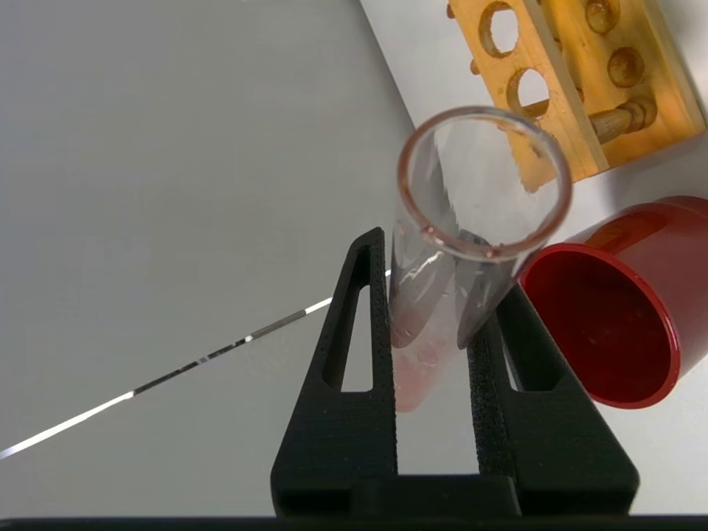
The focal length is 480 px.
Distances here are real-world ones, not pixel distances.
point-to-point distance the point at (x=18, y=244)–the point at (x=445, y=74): 31.3 cm
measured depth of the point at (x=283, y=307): 36.3 cm
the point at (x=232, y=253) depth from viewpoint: 35.5 cm
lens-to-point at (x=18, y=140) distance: 31.7 cm
